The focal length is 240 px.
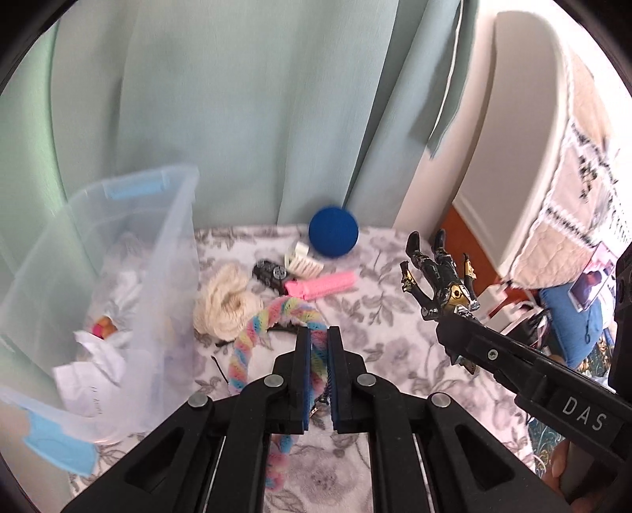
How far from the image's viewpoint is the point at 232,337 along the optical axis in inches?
10.37

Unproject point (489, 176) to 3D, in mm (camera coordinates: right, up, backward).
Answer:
(291, 156, -302)

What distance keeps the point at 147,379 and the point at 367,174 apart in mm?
377

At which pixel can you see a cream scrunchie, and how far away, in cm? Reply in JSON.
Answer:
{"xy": [224, 304], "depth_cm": 26.6}

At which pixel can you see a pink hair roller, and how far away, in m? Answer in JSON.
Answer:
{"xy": [322, 283], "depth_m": 0.333}

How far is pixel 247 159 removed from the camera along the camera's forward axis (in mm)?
318

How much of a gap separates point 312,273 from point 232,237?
162 millimetres

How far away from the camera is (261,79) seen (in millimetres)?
231

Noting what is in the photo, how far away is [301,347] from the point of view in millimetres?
101

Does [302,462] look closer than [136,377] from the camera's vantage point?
No

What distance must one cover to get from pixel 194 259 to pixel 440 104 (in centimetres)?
43.2

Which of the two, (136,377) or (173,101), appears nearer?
(136,377)

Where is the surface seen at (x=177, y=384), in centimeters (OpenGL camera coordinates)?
(-12.7, -10.6, -18.3)

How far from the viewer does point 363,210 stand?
1.400 feet

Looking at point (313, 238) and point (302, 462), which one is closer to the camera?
point (302, 462)

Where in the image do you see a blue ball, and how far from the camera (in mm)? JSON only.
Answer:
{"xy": [334, 233], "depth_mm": 371}

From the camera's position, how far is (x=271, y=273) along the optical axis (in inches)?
13.08

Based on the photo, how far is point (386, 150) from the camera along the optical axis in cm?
32.4

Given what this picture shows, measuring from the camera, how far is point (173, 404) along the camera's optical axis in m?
0.163

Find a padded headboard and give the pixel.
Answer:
(553, 177)

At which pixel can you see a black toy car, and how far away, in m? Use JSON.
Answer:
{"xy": [271, 272], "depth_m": 0.332}

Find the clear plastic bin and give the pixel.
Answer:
(118, 276)

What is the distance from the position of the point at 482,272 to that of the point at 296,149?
0.353 m
